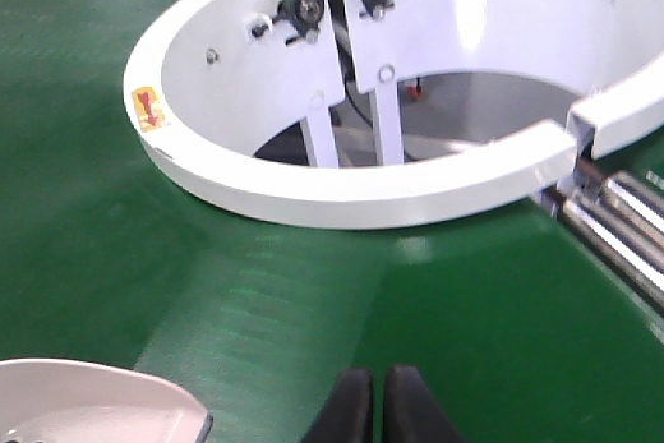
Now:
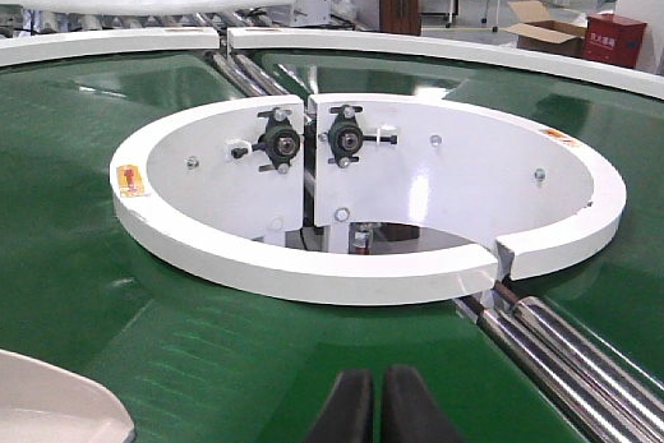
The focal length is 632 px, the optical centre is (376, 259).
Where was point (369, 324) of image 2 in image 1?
[435, 245]
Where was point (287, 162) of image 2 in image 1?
[315, 28]
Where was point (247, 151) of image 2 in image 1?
[267, 27]
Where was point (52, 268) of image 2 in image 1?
[93, 227]
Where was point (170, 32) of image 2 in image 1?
out of view
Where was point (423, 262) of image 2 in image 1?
[487, 157]
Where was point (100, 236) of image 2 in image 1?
[132, 176]
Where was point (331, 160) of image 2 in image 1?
[363, 14]
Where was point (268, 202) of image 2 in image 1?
[304, 77]
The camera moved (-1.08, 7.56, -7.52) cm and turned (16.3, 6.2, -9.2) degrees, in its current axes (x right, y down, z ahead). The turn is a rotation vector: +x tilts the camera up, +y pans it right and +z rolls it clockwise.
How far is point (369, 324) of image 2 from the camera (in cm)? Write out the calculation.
Same point in image 1: (435, 245)
Lens distortion: small
Without the rotation = (435, 245) rotated by (-16.3, -6.2, 9.2) degrees = (354, 432)
Shift in y = 432 − 324 = 108 px
Pixels from centre = 432 − 259 = 173 px
Depth = (focal length × move down − pixels from centre × move ahead) / shift = (632 × 7.56 − 173 × (-7.52)) / 108 = (4777.92 − (-1300.96)) / 108 = 6078.88 / 108 = 56.3 cm
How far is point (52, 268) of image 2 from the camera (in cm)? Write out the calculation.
Same point in image 1: (93, 227)
Lens distortion: small
Without the rotation = (93, 227) rotated by (-16.3, -6.2, 9.2) degrees = (-5, 357)
Shift in y = 357 − 268 = 89 px
Pixels from centre = 357 − 259 = 98 px
Depth = (focal length × move down − pixels from centre × move ahead) / shift = (632 × 7.56 − 98 × (-7.52)) / 89 = (4777.92 − (-736.96)) / 89 = 5514.88 / 89 = 62.0 cm
